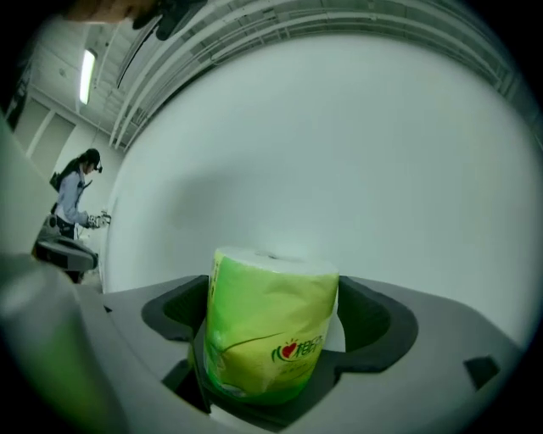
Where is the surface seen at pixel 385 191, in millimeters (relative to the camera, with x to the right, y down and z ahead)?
(133, -28, 118)

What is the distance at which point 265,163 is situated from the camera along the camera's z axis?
0.183 m

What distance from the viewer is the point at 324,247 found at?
13.0cm

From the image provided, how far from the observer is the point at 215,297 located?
0.057 meters

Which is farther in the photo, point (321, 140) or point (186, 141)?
point (186, 141)

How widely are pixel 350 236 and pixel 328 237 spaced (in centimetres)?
2.4

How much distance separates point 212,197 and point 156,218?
0.729 ft

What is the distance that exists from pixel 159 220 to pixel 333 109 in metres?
0.443

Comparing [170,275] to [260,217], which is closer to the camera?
[260,217]

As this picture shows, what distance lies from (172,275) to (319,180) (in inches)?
12.14

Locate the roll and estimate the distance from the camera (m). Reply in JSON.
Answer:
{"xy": [272, 331], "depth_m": 0.048}

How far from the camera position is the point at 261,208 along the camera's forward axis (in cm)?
16.7

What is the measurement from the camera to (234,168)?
203 millimetres

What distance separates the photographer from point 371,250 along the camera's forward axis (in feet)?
0.366

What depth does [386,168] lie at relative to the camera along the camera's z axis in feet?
0.399

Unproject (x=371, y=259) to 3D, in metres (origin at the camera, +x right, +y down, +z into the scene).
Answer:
(0.105, 0.047, 0.109)

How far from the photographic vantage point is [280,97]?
0.720 feet

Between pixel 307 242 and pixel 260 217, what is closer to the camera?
pixel 307 242
